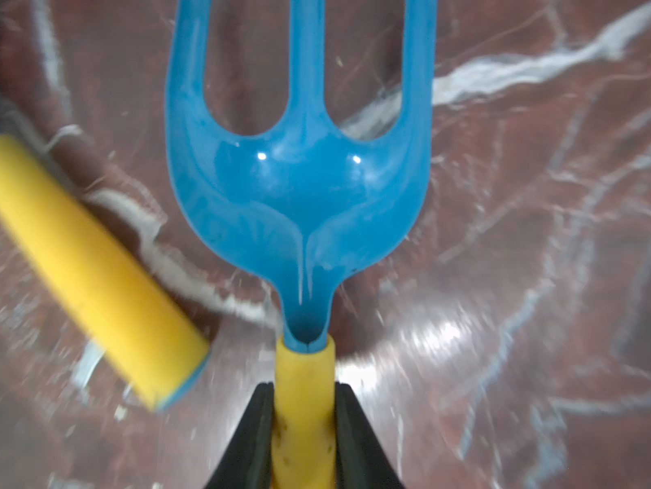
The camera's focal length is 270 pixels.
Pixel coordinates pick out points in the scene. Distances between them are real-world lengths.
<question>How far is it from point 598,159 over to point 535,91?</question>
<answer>2.9 centimeters.</answer>
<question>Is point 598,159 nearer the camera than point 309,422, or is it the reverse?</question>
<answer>Point 309,422.</answer>
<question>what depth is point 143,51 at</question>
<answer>8.9 centimeters.</answer>
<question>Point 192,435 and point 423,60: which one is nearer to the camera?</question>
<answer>Point 423,60.</answer>
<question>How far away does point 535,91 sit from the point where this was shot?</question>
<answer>9.3 centimeters.</answer>
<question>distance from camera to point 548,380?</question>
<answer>11.3 centimeters.</answer>
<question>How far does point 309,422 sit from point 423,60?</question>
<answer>10.8 centimeters.</answer>
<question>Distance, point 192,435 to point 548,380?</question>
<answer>14.7 centimeters.</answer>
